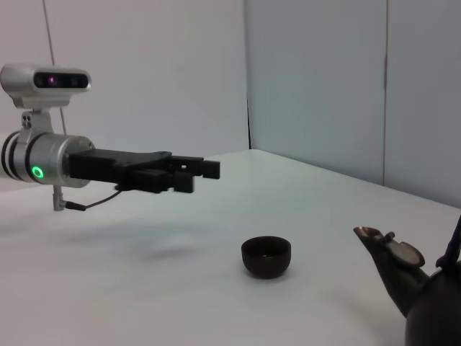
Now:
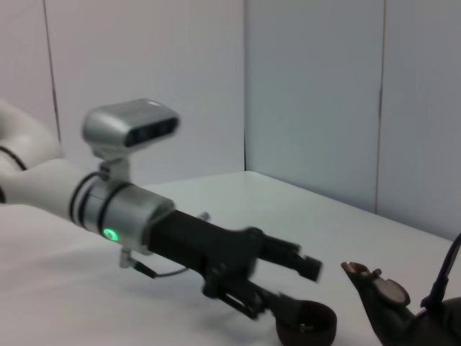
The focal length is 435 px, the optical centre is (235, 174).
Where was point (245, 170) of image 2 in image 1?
[250, 148]
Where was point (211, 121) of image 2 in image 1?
[213, 100]
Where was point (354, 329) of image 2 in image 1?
[366, 296]
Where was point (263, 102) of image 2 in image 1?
[265, 79]
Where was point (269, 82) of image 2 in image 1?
[270, 58]
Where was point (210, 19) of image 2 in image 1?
out of view
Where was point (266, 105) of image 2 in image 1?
[268, 81]
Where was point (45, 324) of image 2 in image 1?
[57, 302]
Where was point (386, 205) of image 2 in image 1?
[393, 177]
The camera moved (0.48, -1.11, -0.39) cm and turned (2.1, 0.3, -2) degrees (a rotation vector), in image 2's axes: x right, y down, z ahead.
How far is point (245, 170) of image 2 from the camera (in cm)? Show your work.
Same point in image 1: (250, 148)
Lens distortion: small
With the camera's turn undone = (250, 148) rotated by (-2.1, -0.3, 2) degrees = (248, 164)
Shift in y = 164 - 170 = -6 px, too small to triangulate
Depth: about 103.6 cm
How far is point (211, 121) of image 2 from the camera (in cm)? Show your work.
Same point in image 1: (213, 100)
Lens distortion: small
With the camera's turn undone = (213, 100) rotated by (-2.1, -0.3, 2) degrees = (213, 116)
Shift in y = 116 - 121 = -5 px, too small to triangulate
Depth: about 95.6 cm
